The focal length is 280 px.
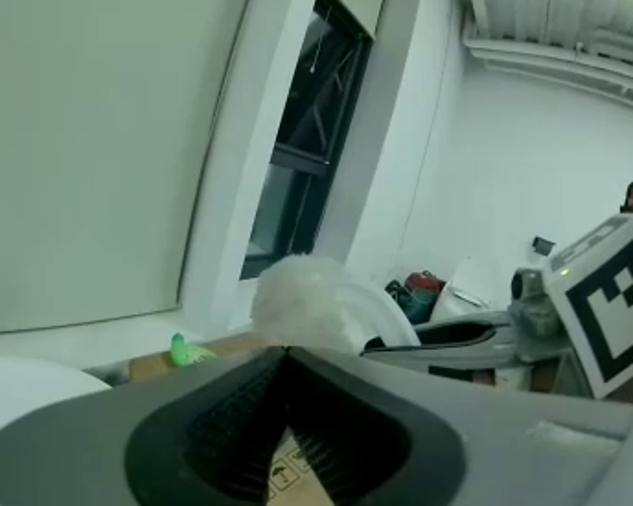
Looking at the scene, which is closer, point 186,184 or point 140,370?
point 140,370

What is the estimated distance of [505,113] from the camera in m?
2.152

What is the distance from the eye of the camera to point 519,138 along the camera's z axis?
2.134m

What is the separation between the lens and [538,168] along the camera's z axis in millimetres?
2099

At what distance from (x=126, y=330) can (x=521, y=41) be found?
3.710 meters

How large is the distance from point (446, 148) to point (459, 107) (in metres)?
0.449

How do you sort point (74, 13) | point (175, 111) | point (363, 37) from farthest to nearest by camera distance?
point (363, 37), point (175, 111), point (74, 13)

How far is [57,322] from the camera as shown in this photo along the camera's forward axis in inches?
24.21

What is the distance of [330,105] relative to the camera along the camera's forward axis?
145.8 centimetres

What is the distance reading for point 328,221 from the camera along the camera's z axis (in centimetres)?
159.7

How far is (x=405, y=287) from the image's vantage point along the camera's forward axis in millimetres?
2589

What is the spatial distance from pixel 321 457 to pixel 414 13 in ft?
5.958

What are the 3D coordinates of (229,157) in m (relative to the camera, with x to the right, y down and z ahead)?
(-0.257, -0.281, 0.759)

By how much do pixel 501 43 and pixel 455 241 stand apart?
1829mm

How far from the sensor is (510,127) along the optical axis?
215.3 centimetres

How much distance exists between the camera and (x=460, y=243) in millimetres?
2527

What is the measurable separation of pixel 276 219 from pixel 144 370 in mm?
1266

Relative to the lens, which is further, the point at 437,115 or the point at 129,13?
the point at 437,115

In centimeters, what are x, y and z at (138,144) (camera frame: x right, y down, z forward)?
(-48.2, -28.7, 62.8)

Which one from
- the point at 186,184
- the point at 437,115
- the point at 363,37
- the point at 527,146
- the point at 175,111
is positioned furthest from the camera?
the point at 527,146

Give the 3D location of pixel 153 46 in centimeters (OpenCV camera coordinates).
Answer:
(-42.3, -53.3, 53.2)

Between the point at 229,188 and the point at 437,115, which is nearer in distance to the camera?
the point at 229,188

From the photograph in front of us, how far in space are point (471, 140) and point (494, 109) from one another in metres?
0.377
